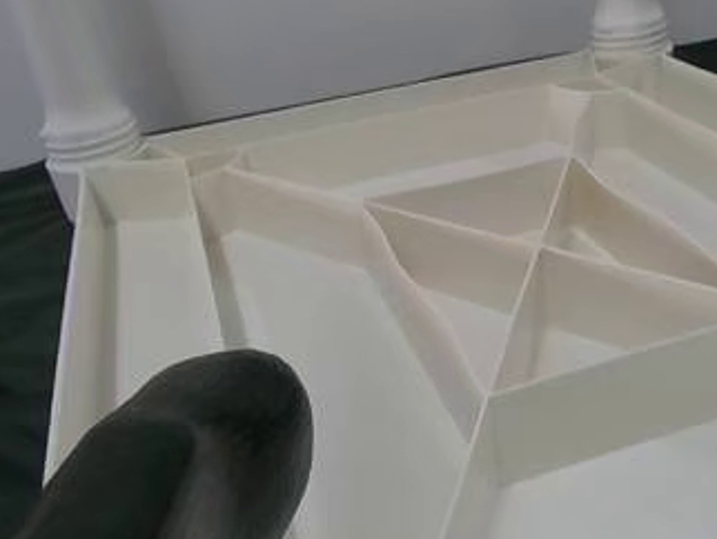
Operator: Is it more than 100 millimetres from the camera to the spot at 346,317? Write 1 for yes and 0 for no.
Robot: 1
Operator: in the picture how much farther away the spot at 439,132 is than the spot at 266,413
Tell me briefly.
Robot: Roughly 392 millimetres.
Operator: I'd like the distance from the camera to the spot at 713,283. Tell me briefly.
Robot: It's 295 millimetres away.
Operator: What's the length of the vector from the spot at 183,223 to the spot at 346,317? Tell me briefly.
Robot: That's roughly 119 millimetres.
Operator: Which is further off, the spot at 637,87 or the spot at 121,520? Tell me briefly.
Robot: I'd go with the spot at 637,87.
Operator: How far into the scene is the spot at 183,223, counting from the camera? Tell me briefly.
Robot: Looks like 431 millimetres.
Operator: What is the Euclidean distance between the spot at 266,413 and the spot at 713,283? Tell me briefly.
Robot: Somewhere around 242 millimetres.
